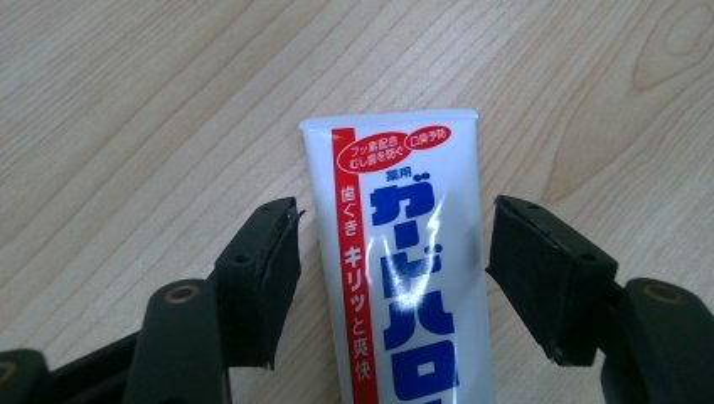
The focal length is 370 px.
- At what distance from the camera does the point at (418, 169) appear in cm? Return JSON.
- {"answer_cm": 11.6}
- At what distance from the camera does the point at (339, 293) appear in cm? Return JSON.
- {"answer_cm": 10.5}
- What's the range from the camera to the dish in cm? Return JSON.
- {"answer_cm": null}
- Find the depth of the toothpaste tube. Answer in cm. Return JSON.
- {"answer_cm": 10.5}
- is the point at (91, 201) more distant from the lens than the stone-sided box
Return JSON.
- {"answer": null}
